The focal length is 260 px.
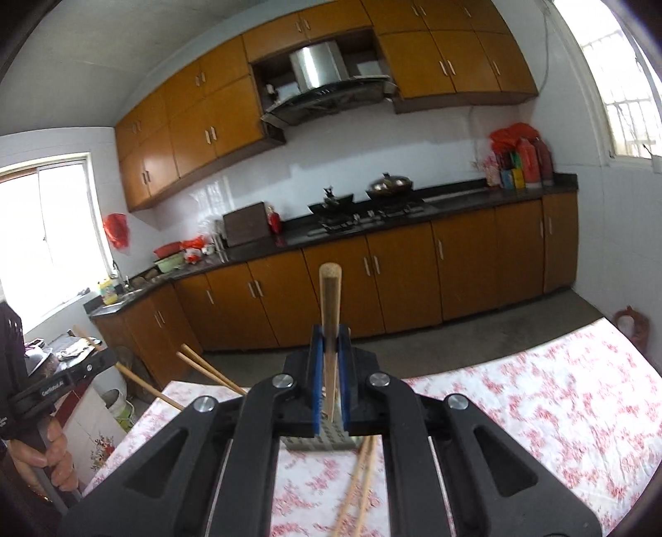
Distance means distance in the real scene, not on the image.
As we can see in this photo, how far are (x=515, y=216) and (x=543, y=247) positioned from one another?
317mm

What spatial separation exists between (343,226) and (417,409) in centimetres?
145.9

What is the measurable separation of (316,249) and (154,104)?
1.94 meters

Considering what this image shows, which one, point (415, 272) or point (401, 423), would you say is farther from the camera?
point (415, 272)

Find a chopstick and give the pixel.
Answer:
(142, 383)

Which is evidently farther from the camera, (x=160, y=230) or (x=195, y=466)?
(x=160, y=230)

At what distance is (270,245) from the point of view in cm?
164.4

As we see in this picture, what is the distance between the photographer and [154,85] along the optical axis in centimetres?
145.9

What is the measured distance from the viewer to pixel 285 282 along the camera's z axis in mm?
1539

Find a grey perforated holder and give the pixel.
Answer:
(319, 441)

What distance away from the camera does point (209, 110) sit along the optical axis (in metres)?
1.41

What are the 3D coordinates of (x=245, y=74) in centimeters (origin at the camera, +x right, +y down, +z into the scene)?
(-57.8, -134.2, 129.5)

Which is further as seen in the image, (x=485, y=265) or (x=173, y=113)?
(x=173, y=113)

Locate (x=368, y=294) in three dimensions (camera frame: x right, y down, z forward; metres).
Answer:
(0.226, 0.148, 1.486)

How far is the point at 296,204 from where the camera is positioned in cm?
193.1

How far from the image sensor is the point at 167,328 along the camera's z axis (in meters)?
1.56

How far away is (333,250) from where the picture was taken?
1428mm

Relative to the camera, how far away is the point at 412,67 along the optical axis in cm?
114.8

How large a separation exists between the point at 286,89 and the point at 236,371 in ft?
7.16
